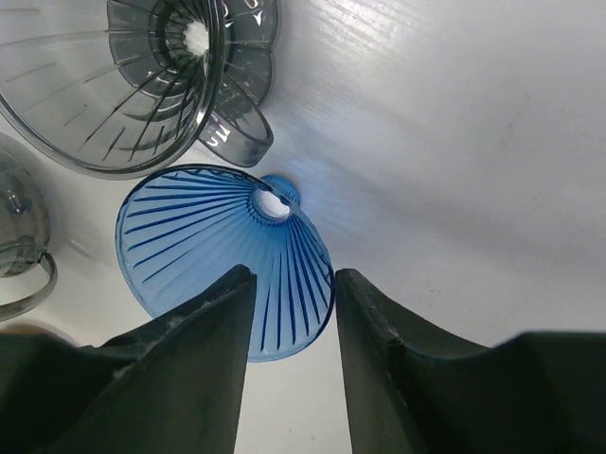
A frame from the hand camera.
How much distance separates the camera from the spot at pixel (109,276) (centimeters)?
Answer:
28.2 cm
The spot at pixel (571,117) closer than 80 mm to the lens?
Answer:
No
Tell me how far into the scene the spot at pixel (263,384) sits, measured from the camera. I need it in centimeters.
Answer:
28.8 cm
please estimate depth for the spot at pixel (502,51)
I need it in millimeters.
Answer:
165 mm
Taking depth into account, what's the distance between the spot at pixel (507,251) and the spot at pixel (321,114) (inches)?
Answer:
4.9 in
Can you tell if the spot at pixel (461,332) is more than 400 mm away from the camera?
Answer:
No
